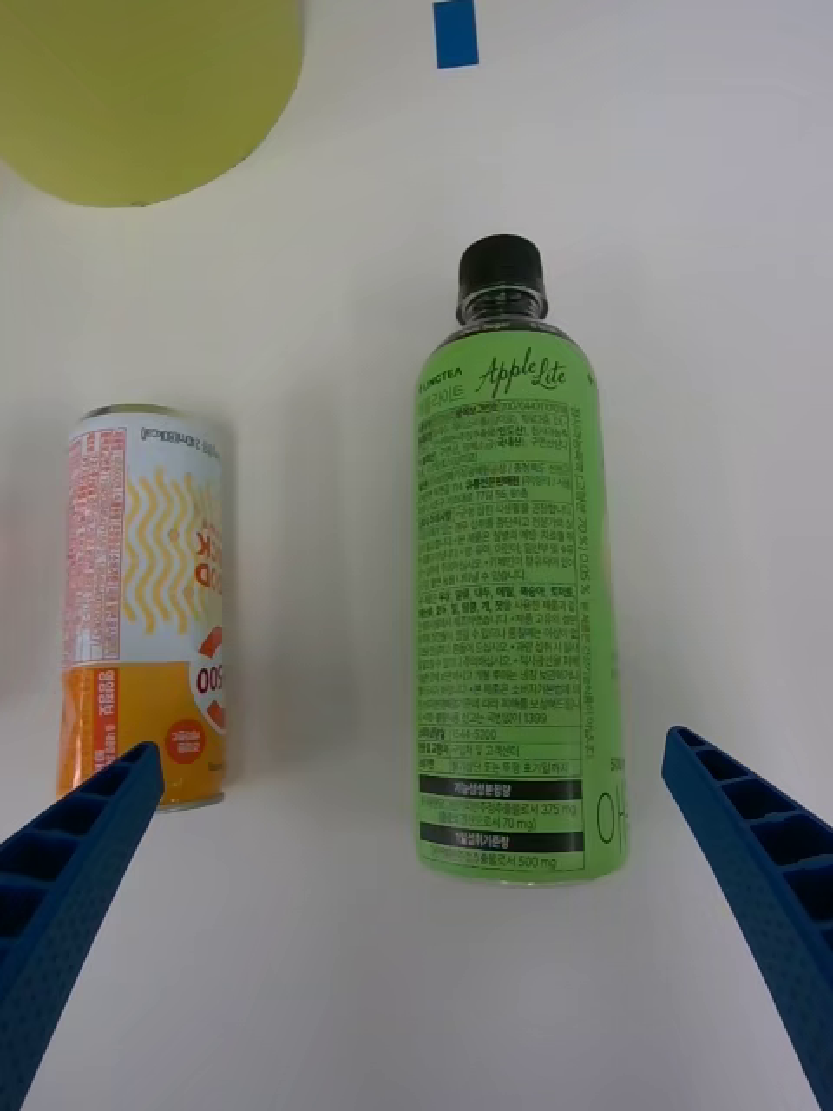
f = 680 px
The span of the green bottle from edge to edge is 59 mm.
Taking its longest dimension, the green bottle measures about 203 mm.
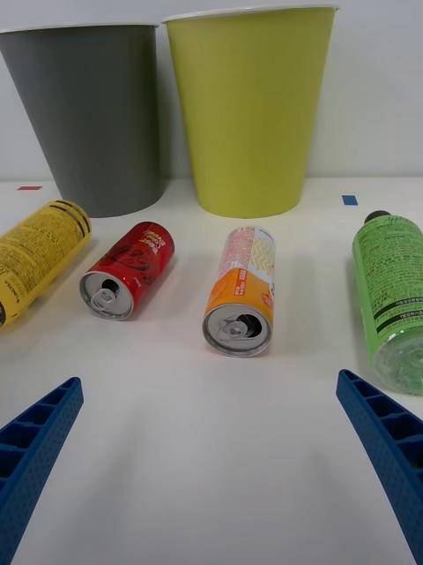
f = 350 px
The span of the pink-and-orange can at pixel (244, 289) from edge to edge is 48 mm.
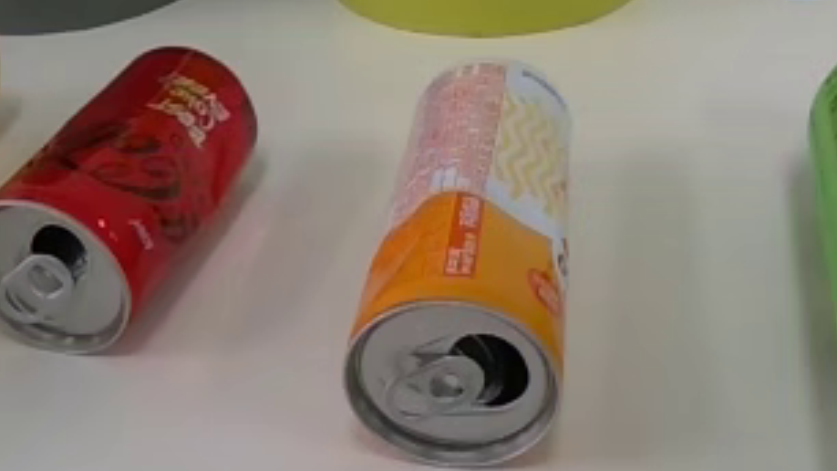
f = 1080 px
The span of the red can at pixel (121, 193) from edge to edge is 52 mm.
